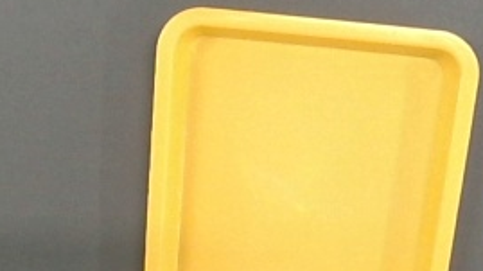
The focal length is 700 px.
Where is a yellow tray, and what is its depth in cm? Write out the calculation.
Pixel: (309, 135)
Opposite edges: (149, 189), (454, 219)
Apparent size = sqrt((454 - 149)^2 + (219 - 189)^2) = 306 px
True size ≈ 26.4 cm
Distance = focal length * true size / apparent size = 700 * 26.4 / 306 = 60.4 cm
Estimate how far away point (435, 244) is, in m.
0.603
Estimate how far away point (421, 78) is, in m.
0.595
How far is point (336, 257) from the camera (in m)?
0.634
